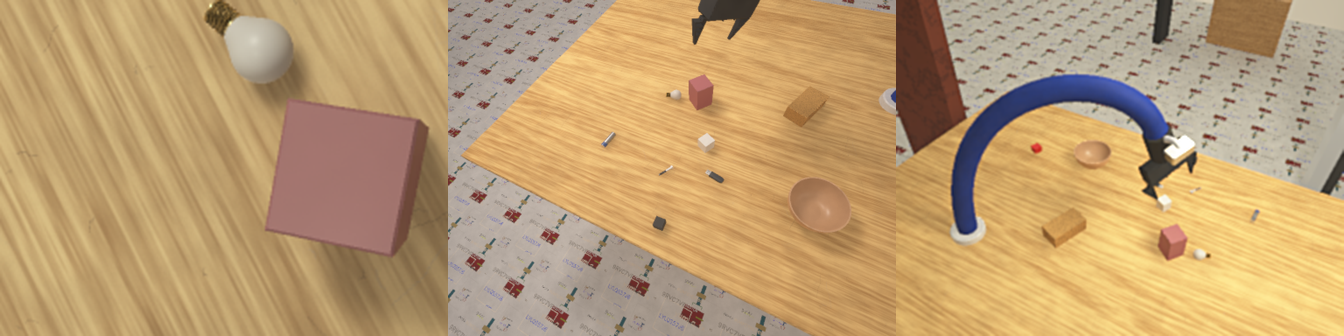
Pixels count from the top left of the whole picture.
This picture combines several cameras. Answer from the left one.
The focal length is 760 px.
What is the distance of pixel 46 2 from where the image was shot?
410 millimetres

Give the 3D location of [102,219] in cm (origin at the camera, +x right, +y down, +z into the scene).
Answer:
(-6.4, 2.7, 40.1)

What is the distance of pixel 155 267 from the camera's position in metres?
0.392

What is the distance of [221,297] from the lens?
1.250ft

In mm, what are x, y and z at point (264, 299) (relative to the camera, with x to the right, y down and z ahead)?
(20, 66, 374)

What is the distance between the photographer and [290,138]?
292mm

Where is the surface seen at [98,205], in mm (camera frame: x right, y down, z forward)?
(-66, 20, 401)

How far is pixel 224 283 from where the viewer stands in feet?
1.248

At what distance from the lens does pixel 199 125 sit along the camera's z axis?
38.4 centimetres

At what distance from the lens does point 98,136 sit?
40.1 centimetres

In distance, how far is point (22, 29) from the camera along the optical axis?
0.414m

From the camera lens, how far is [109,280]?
400 mm
